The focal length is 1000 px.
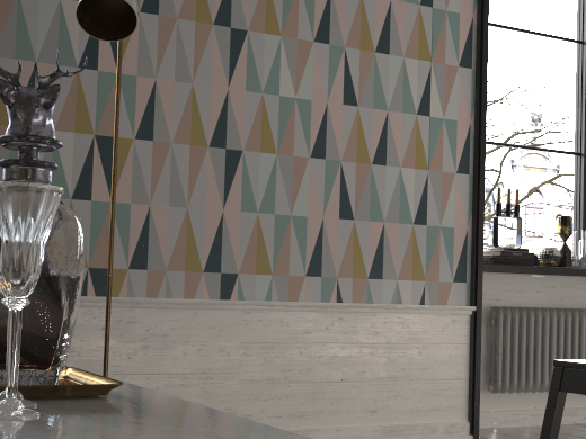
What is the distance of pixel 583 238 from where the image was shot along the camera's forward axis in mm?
4894

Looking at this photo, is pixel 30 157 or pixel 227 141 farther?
pixel 227 141

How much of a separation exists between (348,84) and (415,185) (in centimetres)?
53

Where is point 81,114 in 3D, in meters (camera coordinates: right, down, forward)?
(-0.78, -0.39, 3.71)

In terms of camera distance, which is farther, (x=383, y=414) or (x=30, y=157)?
(x=383, y=414)

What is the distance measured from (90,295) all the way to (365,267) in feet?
3.90

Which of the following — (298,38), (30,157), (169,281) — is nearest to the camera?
(30,157)

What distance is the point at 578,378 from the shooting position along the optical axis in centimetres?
286

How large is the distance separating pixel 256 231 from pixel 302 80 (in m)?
0.66

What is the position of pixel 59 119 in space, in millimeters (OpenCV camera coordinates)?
(-849, -362, 3673)

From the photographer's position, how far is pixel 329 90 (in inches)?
165

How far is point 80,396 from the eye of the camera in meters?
1.16

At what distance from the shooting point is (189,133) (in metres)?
3.90

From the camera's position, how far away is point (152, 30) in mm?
3852

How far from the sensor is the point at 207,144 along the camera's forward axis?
3934 mm

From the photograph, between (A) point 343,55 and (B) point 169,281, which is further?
(A) point 343,55

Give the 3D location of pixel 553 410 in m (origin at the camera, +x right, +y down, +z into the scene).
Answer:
(0.78, 0.57, 2.93)

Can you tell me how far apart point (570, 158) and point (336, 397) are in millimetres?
43573

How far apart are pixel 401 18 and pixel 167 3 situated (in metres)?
1.08

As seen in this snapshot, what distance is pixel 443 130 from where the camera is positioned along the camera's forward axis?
14.6 feet

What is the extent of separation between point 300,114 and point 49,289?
9.87 ft

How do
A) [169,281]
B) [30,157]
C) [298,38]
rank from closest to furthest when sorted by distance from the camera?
[30,157]
[169,281]
[298,38]

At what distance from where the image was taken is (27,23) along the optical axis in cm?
364
